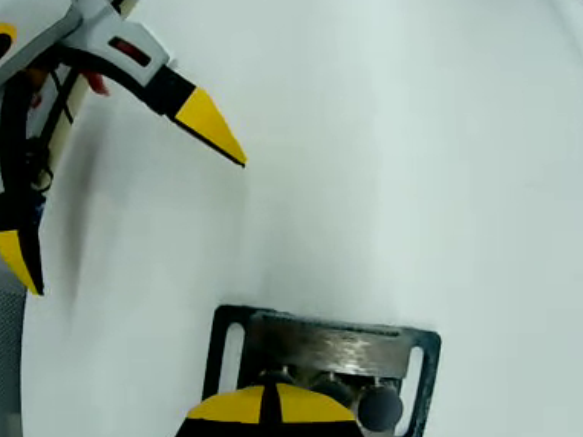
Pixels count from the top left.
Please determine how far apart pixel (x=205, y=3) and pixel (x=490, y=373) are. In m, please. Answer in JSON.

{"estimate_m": 0.402}

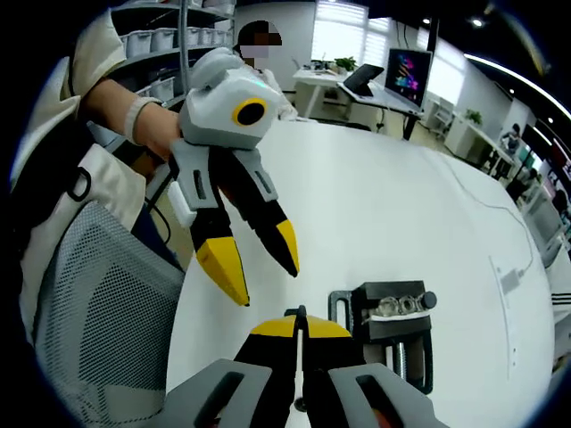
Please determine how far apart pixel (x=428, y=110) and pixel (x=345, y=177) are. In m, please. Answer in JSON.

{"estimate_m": 4.357}

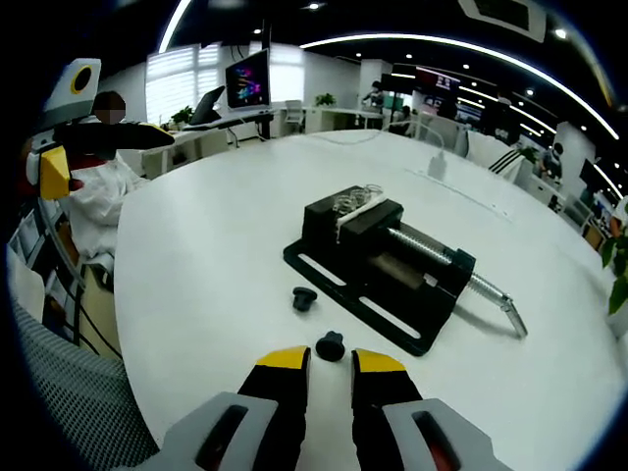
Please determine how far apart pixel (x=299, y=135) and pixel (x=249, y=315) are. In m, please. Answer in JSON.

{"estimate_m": 0.717}

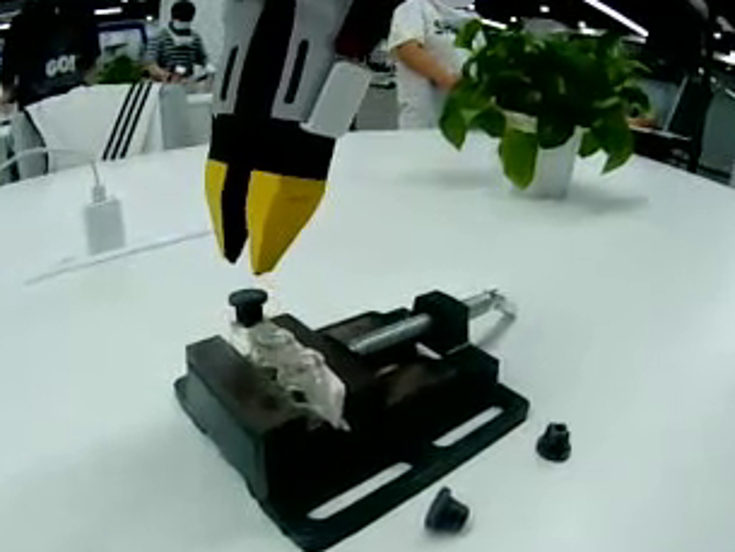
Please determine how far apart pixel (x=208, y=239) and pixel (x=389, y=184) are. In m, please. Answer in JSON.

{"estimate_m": 0.335}

